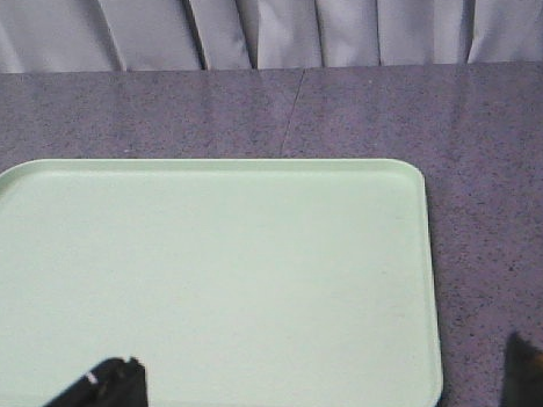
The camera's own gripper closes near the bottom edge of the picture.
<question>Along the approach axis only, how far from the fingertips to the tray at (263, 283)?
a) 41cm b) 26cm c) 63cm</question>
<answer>b)</answer>
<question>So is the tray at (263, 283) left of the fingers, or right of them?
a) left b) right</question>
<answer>a)</answer>
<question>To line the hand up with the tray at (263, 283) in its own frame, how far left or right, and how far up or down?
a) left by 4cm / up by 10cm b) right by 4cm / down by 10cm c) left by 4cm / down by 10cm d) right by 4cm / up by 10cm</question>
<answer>c)</answer>
